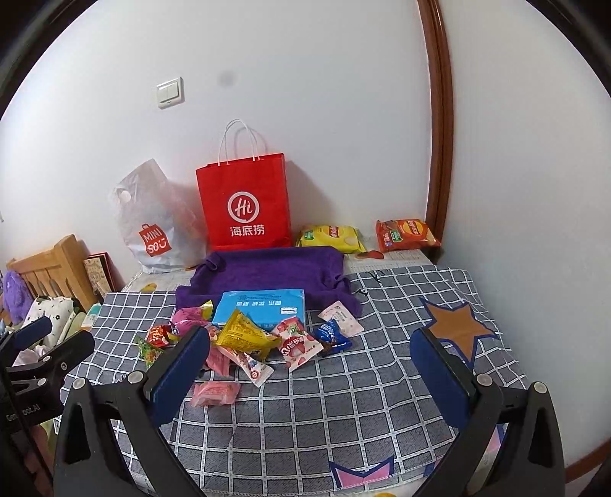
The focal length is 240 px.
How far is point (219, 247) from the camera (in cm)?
63.0
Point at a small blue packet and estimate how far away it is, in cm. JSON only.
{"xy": [327, 333], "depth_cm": 37.4}
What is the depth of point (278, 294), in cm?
41.2
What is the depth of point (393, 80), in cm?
50.5
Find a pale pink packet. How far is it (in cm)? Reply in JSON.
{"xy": [336, 311], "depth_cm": 42.2}
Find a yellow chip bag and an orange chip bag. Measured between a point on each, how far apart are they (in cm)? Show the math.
Yellow chip bag: pixel (340, 237), depth ≈ 66.0 cm
Orange chip bag: pixel (404, 233), depth ≈ 66.3 cm
Gap in the image plane ≈ 19.5 cm
Depth gap = 66.3 - 66.0 = 0.3 cm
Distance = sqrt(gap in the image plane^2 + depth gap^2) = sqrt(19.5^2 + 0.3^2) = 19.5 cm
